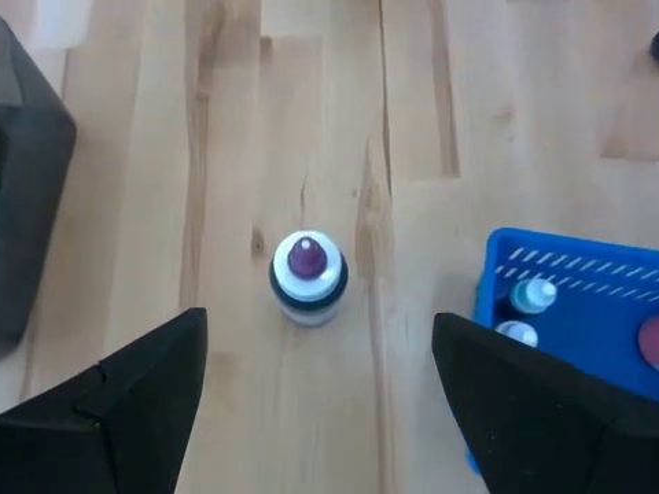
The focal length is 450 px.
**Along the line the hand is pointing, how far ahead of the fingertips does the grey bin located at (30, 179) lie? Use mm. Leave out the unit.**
167

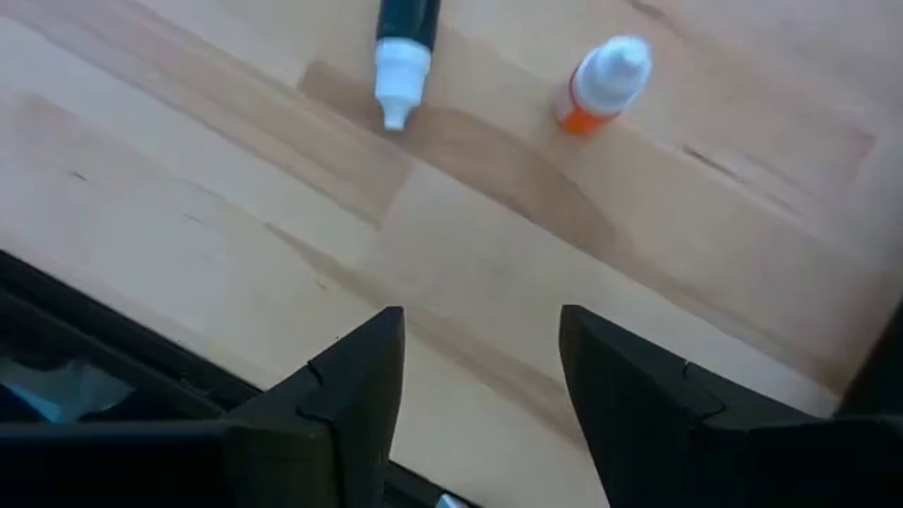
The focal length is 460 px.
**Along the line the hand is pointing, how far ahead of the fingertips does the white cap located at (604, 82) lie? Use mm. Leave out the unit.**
40

